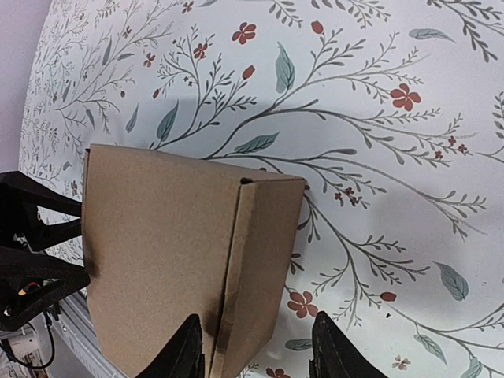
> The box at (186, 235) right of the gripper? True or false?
False.
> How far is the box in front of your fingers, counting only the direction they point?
19 millimeters.
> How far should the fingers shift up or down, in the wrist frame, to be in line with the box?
29 millimeters up.
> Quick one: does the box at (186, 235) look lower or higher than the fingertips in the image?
Higher.
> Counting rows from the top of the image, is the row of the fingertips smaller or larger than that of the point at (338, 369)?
Smaller.
